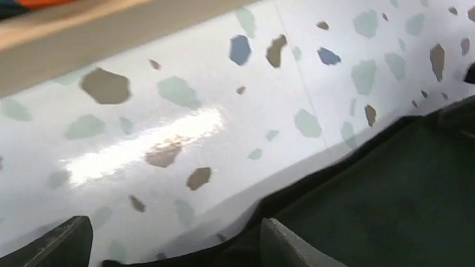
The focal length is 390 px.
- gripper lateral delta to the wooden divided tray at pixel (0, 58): 4.9 centimetres to the left
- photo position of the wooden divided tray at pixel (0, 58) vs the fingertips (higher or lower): higher
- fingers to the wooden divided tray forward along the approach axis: 1.8 centimetres
